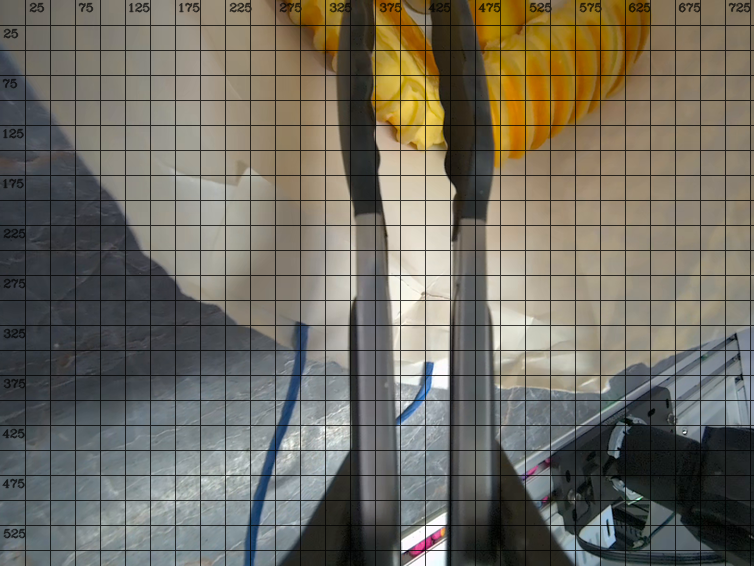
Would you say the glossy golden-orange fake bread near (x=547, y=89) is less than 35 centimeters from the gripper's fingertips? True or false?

True

